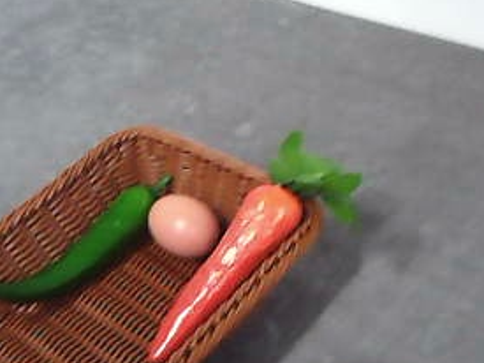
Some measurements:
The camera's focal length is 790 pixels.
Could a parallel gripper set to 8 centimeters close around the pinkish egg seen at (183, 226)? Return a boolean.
true
